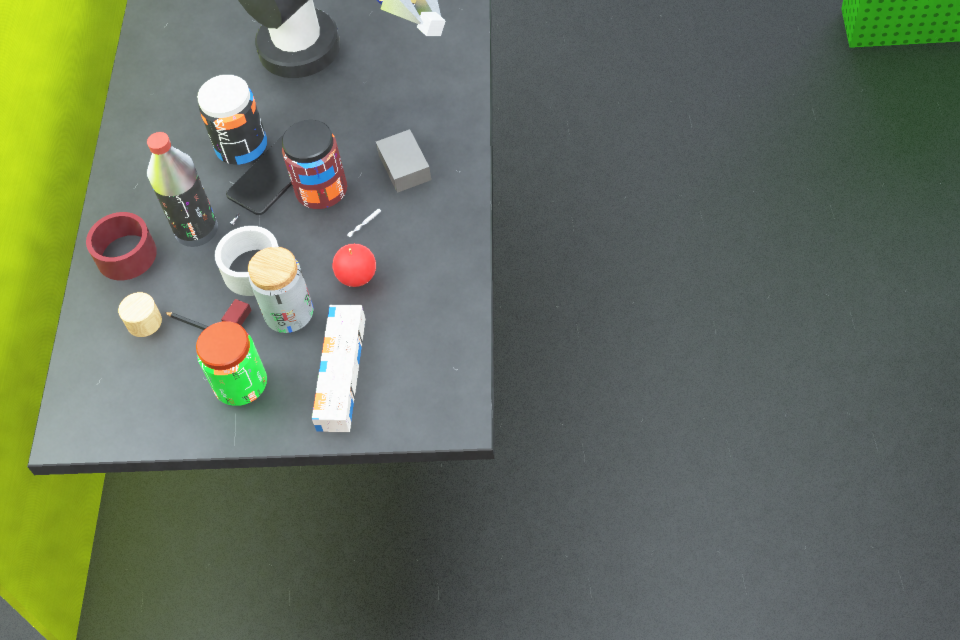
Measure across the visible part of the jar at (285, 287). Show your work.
Actual size: about 6.9 cm
Edge pixels: (256, 297), (304, 281)
Size in pixels = sqrt((304 - 256)^2 + (297 - 281)^2) = 51 px
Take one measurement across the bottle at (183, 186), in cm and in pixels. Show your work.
Actual size: about 6.4 cm
Edge pixels: (158, 197), (199, 180)
Size in pixels = sqrt((199 - 158)^2 + (197 - 180)^2) = 44 px
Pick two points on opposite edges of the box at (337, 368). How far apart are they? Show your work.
Actual size: about 5.3 cm
Edge pixels: (320, 366), (357, 371)
Size in pixels = sqrt((357 - 320)^2 + (371 - 366)^2) = 37 px
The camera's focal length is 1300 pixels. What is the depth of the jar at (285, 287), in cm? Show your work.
Depth = focal length * actual size / size in pixels = 1300 * 6.9 / 51 = 175.9 cm
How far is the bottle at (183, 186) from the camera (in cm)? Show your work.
Depth = focal length * actual size / size in pixels = 1300 * 6.4 / 44 = 189.1 cm
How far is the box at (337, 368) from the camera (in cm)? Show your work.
Depth = focal length * actual size / size in pixels = 1300 * 5.3 / 37 = 186.2 cm
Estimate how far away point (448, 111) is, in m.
2.055
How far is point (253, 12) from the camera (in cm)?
204.2
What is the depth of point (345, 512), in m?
2.493
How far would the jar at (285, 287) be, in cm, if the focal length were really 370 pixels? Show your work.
Depth = focal length * actual size / size in pixels = 370 * 6.9 / 51 = 50.1 cm
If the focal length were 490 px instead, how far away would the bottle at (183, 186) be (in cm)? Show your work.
Depth = focal length * actual size / size in pixels = 490 * 6.4 / 44 = 71.3 cm
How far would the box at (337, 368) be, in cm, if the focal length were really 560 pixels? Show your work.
Depth = focal length * actual size / size in pixels = 560 * 5.3 / 37 = 80.2 cm
